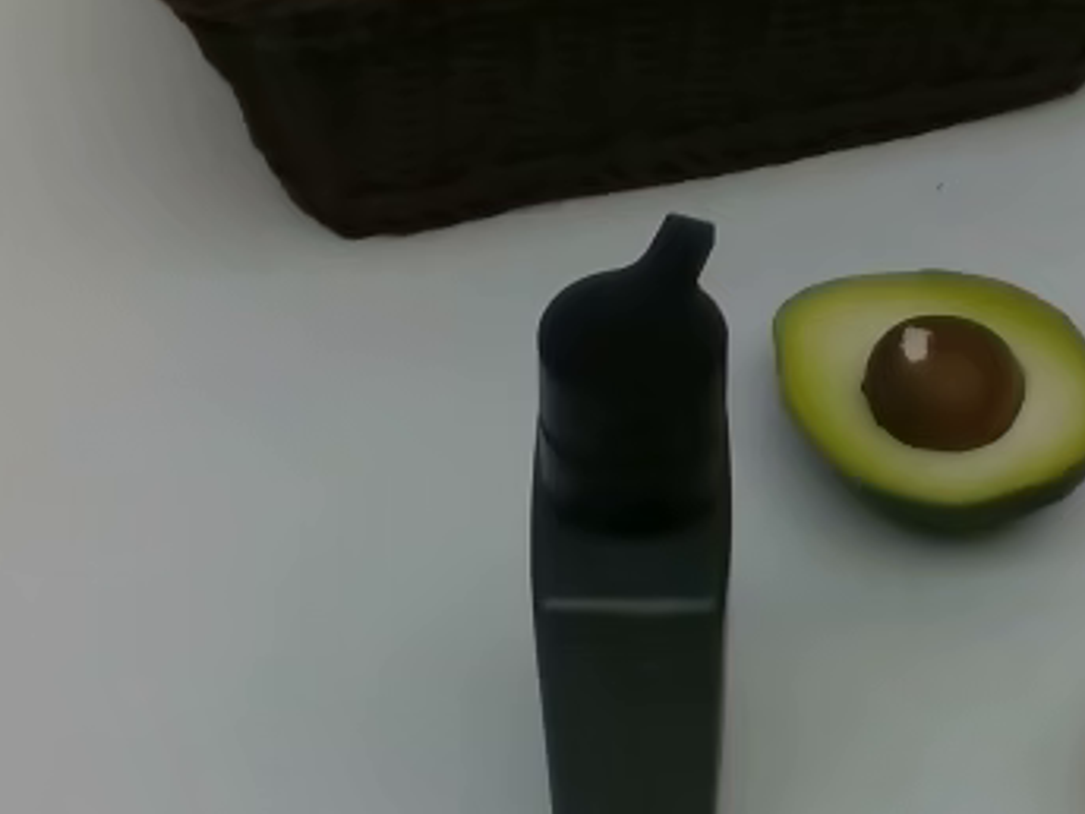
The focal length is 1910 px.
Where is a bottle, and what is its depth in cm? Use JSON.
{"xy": [635, 342], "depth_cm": 29.0}
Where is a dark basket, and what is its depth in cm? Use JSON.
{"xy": [446, 45], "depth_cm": 49.0}
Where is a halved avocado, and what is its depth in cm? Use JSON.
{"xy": [944, 389], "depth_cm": 46.1}
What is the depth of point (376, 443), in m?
0.511
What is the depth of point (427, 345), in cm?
53.5
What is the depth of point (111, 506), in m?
0.498
